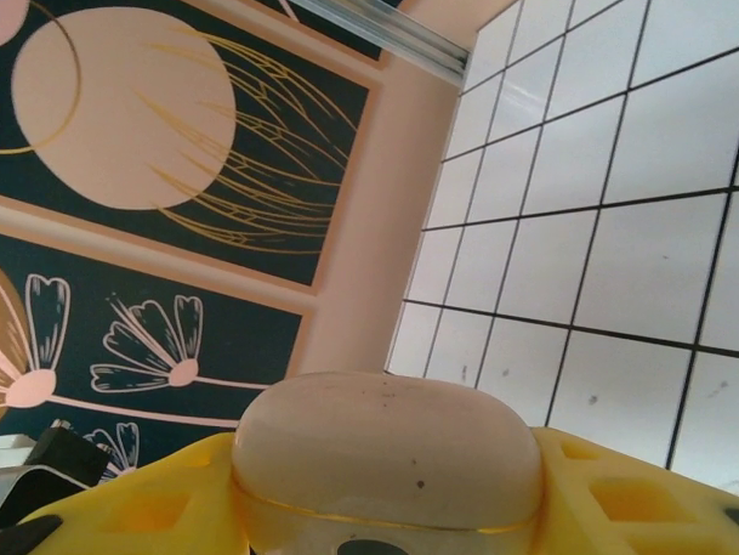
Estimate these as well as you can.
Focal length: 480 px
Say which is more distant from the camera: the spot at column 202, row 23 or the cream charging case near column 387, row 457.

spot at column 202, row 23

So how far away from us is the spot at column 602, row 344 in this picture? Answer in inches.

13.5

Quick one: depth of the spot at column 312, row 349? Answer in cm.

69.5

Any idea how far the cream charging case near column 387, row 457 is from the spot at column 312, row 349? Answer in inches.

25.0

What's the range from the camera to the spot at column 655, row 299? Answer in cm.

31.5

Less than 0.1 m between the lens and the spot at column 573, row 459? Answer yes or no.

Yes.

